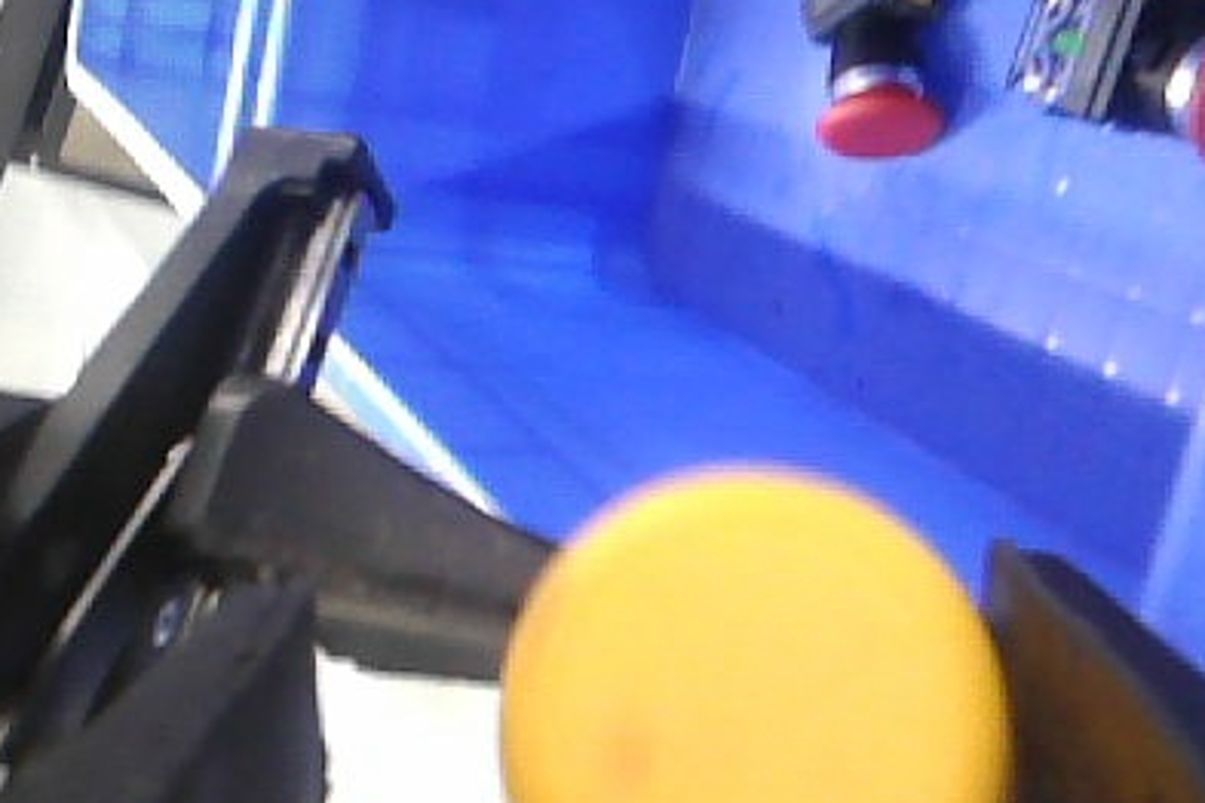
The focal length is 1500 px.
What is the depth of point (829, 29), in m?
0.469
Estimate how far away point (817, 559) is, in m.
0.109
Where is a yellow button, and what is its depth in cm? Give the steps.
Location: (758, 700)
Endpoints: (503, 762), (1004, 717)
Span in pixels = √((1004 − 503)² + (762 − 717)²) = 503 px
True span ≈ 3.5 cm
Distance from the camera = focal length × true span / span in pixels = 1500 × 3.5 / 503 = 10.4 cm
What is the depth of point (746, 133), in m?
0.549
